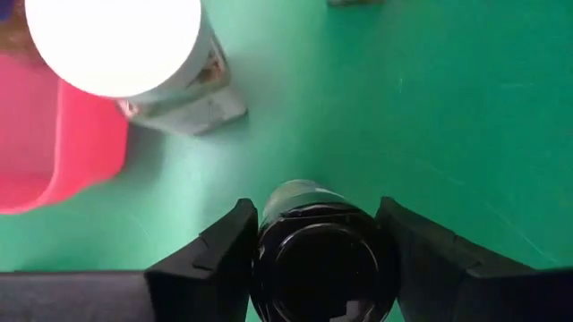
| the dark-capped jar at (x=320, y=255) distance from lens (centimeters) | 8 |
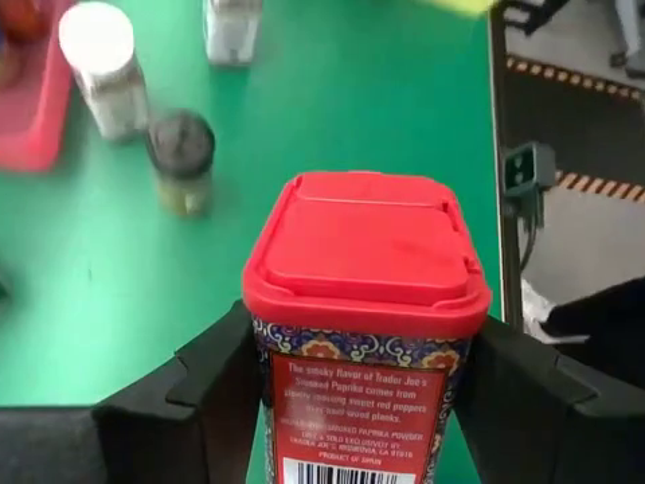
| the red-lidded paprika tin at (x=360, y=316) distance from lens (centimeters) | 8 |
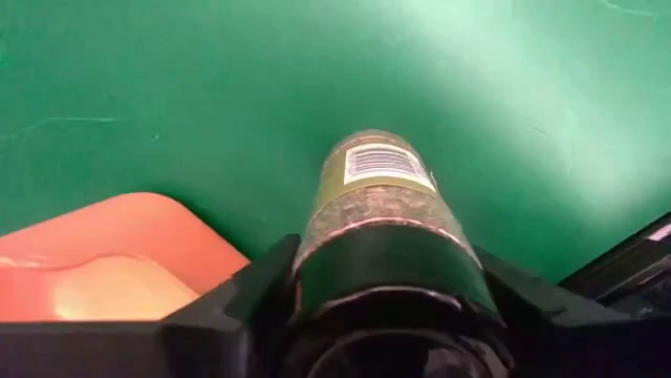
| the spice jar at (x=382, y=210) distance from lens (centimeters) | 8 |
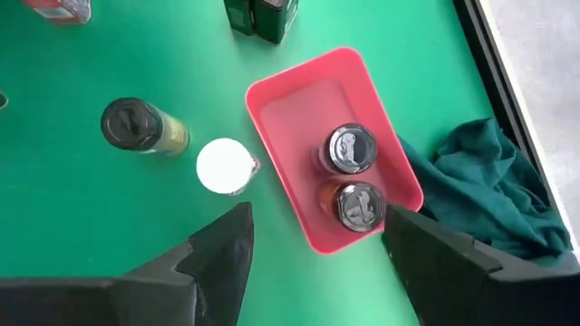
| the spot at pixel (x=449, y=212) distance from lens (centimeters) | 31 |
